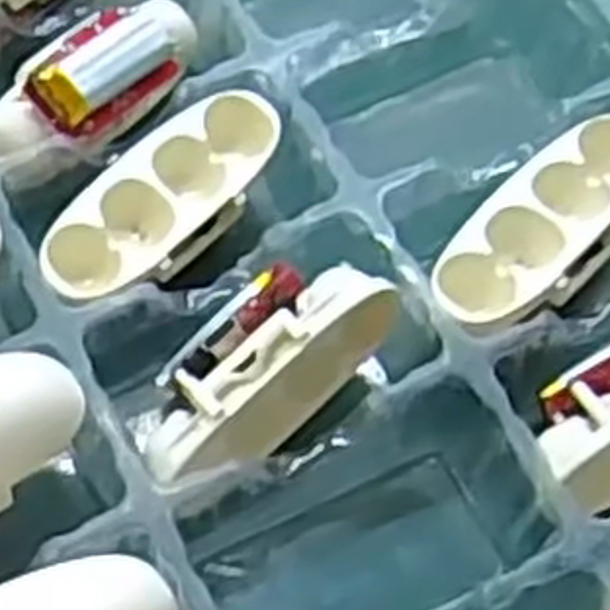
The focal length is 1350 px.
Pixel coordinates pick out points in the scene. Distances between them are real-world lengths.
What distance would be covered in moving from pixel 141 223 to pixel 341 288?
0.053 meters

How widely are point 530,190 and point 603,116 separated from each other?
2.7 cm

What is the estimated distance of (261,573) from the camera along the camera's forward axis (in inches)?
11.07

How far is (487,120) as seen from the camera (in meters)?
0.356

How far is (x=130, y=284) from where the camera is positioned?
0.284 m

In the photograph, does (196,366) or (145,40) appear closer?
(196,366)

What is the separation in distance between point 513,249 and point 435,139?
0.058 m

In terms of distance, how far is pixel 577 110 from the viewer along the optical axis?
311 mm

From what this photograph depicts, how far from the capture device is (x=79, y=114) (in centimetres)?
30.2

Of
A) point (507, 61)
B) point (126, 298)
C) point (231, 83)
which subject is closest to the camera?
point (126, 298)

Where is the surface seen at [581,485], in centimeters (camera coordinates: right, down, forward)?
(5.4, 3.6, 27.3)

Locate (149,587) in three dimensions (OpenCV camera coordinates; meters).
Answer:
(-0.029, 0.052, 0.247)

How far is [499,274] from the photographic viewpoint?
29.3 cm

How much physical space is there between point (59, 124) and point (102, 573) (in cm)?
10.8

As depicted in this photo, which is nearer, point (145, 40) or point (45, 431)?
point (45, 431)

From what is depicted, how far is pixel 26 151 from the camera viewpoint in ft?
0.986

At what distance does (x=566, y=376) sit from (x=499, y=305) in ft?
0.066

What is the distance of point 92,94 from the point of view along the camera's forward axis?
303 millimetres

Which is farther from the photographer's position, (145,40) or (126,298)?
(145,40)

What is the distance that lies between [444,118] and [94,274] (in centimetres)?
11.0

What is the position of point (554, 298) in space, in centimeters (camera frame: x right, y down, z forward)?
(5.2, -0.1, 29.2)

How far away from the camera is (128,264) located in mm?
288

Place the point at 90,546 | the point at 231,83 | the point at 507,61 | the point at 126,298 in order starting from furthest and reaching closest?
the point at 507,61
the point at 231,83
the point at 126,298
the point at 90,546
